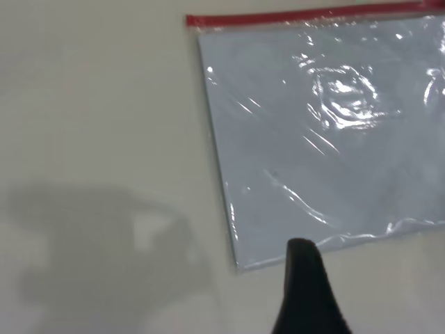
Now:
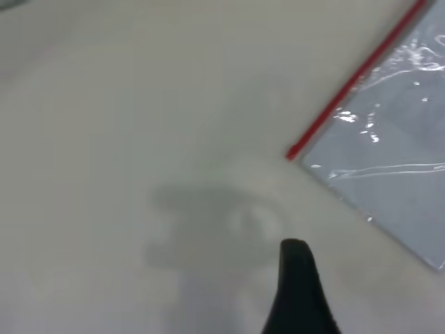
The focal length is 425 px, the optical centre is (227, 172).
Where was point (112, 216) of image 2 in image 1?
out of view
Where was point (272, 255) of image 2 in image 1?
out of view
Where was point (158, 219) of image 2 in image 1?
out of view
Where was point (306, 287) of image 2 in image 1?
on the gripper
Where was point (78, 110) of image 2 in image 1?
out of view
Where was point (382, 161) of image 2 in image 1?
[322, 210]
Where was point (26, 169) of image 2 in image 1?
out of view
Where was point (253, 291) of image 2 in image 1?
out of view
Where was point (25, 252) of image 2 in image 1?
out of view
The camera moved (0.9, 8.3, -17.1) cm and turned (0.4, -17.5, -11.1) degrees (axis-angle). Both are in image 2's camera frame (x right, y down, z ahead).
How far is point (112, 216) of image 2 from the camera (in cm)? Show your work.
Same point in image 1: out of view, so can't triangulate
Depth ≈ 54.6 cm
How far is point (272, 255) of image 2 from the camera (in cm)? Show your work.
Same point in image 1: out of view, so can't triangulate
Depth ≈ 54.2 cm
